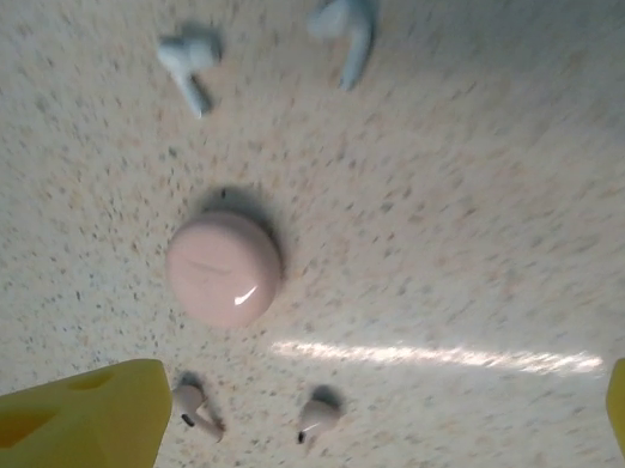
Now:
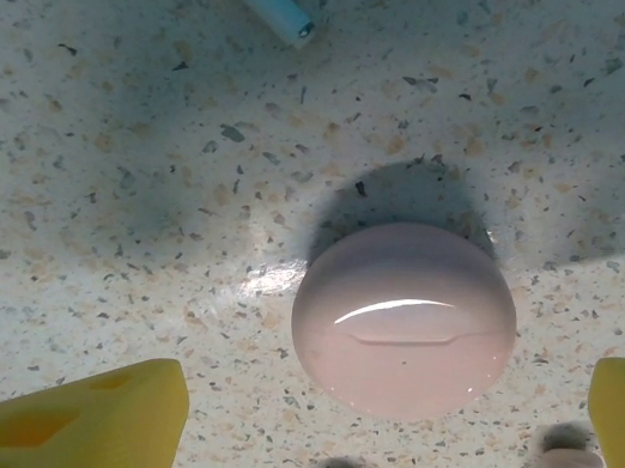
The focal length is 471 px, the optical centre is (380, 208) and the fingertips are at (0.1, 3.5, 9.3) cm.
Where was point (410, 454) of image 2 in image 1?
[232, 381]
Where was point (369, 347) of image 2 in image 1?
[192, 266]
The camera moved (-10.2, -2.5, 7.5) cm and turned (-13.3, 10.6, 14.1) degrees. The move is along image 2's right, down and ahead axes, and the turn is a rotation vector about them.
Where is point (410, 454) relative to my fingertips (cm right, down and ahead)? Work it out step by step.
In image 1: (232, 381)
Lens distortion: small
Without the rotation = (232, 381) rotated by (13.3, -10.6, -14.1) degrees = (179, 314)
Disparity in x = 179 − 410 = -231 px
Pixels from centre = 179 − 380 = -201 px
Depth = (focal length × move right − pixels from centre × move ahead) / disparity = (471 × (-10.2) − (-201) × 7.5) / (-231) = (-4804.2 − (-1507.5)) / (-231) = -3296.7 / (-231) = 14.3 cm
Right of the camera = (x − centre x) × depth / focal length = (410 − 380) × 14.3 / 471 = 0.9 cm
Down from the camera = (y − centre y) × depth / focal length = (454 − 208) × 14.3 / 471 = 7.5 cm
Offset = (right, down, depth) − fingertips = (0.9, 7.5, 14.3) − (0.1, 3.5, 9.3) = (0.8, 4.0, 5.0) cm
Between the fingers? no
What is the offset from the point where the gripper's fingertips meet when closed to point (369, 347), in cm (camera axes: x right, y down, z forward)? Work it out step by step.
In image 1: (192, 266)
Lens distortion: small
Without the rotation = (192, 266) rotated by (13.3, -10.6, -14.1) degrees = (94, 216)
Disparity in x = 94 − 369 = -275 px
Pixels from centre = 94 − 380 = -286 px
Depth = (focal length × move right − pixels from centre × move ahead) / disparity = (471 × (-10.2) − (-286) × 7.5) / (-275) = (-4804.2 − (-2145)) / (-275) = -2659.2 / (-275) = 9.7 cm
Right of the camera = (x − centre x) × depth / focal length = (369 − 380) × 9.7 / 471 = -0.2 cm
Down from the camera = (y − centre y) × depth / focal length = (347 − 208) × 9.7 / 471 = 2.9 cm
Offset = (right, down, depth) − fingertips = (-0.2, 2.9, 9.7) − (0.1, 3.5, 9.3) = (-0.3, -0.6, 0.4) cm
Between the fingers? maybe
